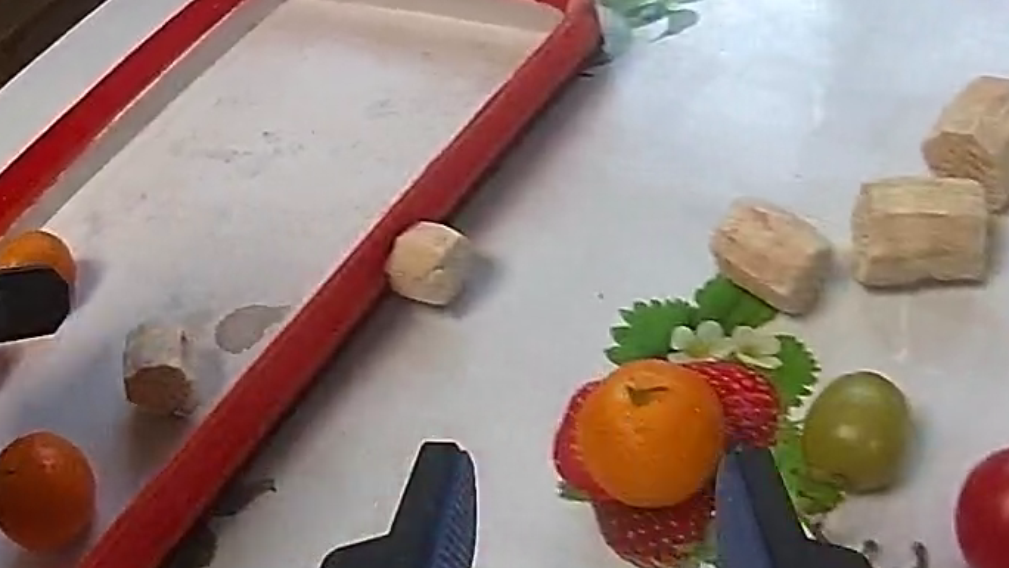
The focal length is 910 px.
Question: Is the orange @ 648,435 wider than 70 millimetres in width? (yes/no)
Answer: no

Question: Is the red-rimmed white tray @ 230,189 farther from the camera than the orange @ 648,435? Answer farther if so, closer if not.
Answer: farther

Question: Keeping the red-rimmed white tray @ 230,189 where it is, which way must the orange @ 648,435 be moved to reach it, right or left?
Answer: left

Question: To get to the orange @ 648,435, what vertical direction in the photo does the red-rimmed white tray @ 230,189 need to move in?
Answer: down

